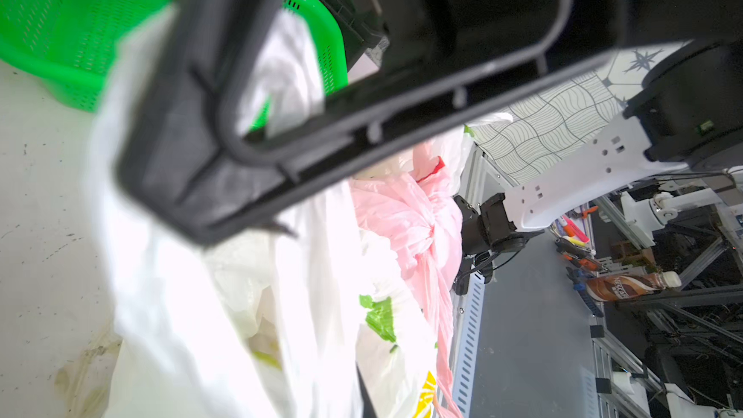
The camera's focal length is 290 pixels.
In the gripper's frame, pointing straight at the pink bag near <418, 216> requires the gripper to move down.
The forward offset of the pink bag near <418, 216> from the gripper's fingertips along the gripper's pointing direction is 17 cm.
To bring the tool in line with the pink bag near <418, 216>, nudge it right.
